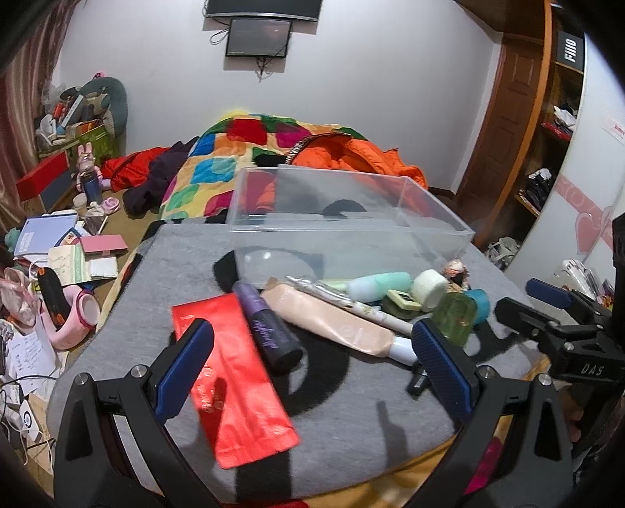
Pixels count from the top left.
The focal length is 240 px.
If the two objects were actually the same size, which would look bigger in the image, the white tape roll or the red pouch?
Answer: the red pouch
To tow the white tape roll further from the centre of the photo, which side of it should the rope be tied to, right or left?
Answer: right
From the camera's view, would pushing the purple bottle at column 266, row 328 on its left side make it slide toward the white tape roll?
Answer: yes
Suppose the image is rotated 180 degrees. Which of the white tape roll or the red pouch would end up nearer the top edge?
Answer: the red pouch
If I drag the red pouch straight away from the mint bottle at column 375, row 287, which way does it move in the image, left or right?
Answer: left
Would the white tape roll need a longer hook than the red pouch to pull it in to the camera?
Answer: yes
